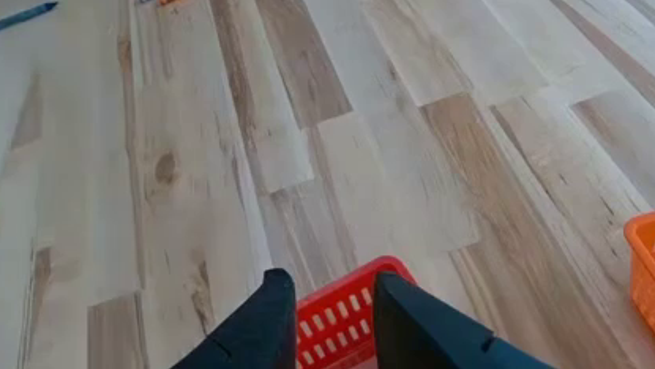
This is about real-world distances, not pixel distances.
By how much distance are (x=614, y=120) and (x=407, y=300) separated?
313mm

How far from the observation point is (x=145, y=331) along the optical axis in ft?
1.037

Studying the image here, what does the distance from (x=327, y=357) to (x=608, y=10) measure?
1.099 feet

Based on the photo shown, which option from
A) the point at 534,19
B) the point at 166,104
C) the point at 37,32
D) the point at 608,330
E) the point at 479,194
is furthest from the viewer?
the point at 37,32

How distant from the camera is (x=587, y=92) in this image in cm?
36.1

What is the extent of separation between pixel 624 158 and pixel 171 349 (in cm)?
30.4

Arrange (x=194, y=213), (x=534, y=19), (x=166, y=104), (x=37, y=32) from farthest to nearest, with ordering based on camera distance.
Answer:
(x=37, y=32), (x=166, y=104), (x=534, y=19), (x=194, y=213)

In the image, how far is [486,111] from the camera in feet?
1.209

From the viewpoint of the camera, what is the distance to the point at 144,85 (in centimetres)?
46.3

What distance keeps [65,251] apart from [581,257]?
0.347 m

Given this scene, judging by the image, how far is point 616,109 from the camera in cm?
34.8

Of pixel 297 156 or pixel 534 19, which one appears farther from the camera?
pixel 534 19

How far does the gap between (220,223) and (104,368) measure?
12.0cm

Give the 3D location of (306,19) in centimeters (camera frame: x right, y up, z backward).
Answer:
(-2.0, 15.0, -47.1)

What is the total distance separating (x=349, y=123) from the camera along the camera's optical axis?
386 mm

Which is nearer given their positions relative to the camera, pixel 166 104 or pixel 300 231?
pixel 300 231

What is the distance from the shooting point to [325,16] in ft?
1.530

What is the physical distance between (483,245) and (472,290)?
0.100ft

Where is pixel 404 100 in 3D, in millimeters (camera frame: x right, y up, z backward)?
(57, 63, -390)

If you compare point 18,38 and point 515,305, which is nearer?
point 515,305

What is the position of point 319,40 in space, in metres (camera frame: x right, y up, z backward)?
(-0.008, 0.125, -0.450)

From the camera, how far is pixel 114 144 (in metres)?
0.425

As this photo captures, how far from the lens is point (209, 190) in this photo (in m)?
0.376
